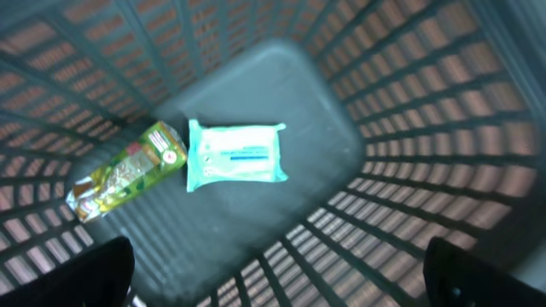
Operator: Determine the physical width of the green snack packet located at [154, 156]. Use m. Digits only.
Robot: 0.05
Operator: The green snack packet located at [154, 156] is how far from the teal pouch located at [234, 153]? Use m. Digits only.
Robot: 0.10
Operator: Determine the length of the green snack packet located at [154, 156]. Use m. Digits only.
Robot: 0.13
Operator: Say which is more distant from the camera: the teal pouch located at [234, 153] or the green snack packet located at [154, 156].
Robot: teal pouch
